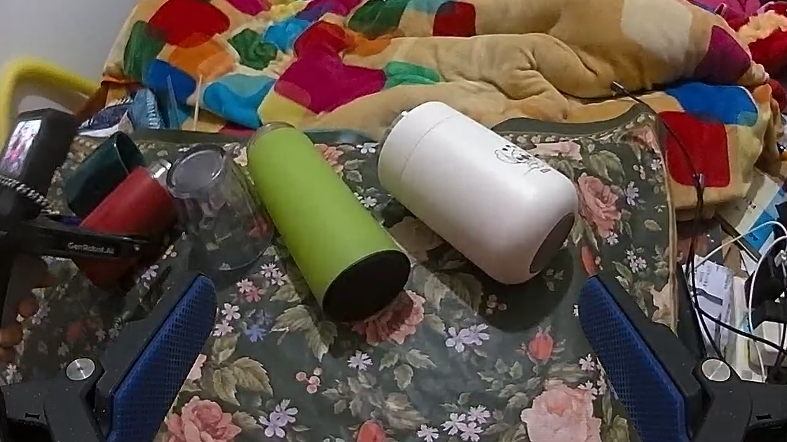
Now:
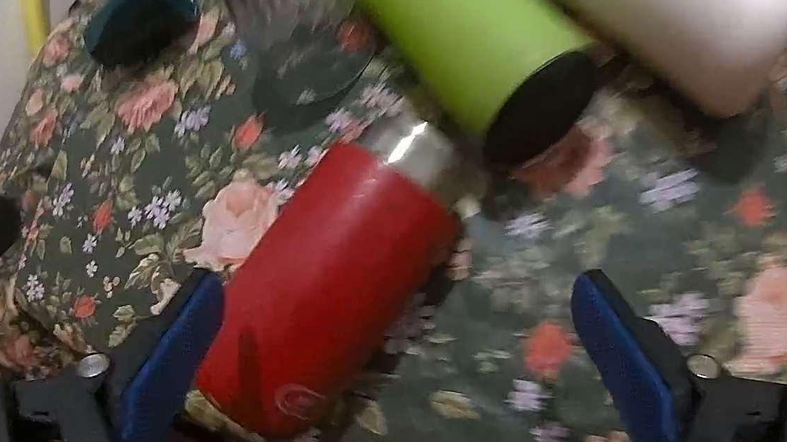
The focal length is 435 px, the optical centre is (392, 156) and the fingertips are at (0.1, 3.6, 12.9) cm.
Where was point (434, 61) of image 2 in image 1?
[300, 253]
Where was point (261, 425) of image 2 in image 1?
out of view
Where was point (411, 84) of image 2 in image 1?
[292, 265]
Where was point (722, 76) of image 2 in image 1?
[498, 260]
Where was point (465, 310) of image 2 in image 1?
[316, 412]
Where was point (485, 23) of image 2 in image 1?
[329, 232]
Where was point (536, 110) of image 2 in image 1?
[357, 290]
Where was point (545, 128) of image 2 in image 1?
[371, 299]
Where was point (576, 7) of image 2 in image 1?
[409, 209]
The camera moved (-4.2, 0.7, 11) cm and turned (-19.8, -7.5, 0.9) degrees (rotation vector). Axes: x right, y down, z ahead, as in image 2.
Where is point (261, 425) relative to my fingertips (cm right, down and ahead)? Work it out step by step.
Same point in image 1: out of view, so can't triangulate
Estimated depth ≈ 12.7 cm
Right of the camera ≈ -4.6 cm
Down from the camera ≈ 9.5 cm
Offset = (right, down, depth) - fingertips = (-4.6, 9.5, 12.7) - (0.1, 3.6, 12.9) = (-4.7, 5.9, -0.2) cm
Would the fingertips close on that exact spot? no
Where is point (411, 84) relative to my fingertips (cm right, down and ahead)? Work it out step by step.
Same point in image 1: (292, 265)
Lens distortion: too large to triangulate
Estimated depth ≈ 23.2 cm
Right of the camera = (x - centre x) * depth / focal length = (411 - 392) * 23.2 / 435 = 1.0 cm
Down from the camera = (y - centre y) * depth / focal length = (84 - 156) * 23.2 / 435 = -3.8 cm
Offset = (right, down, depth) - fingertips = (1.0, -3.8, 23.2) - (0.1, 3.6, 12.9) = (0.9, -7.4, 10.3) cm
Would the fingertips close on that exact spot? no
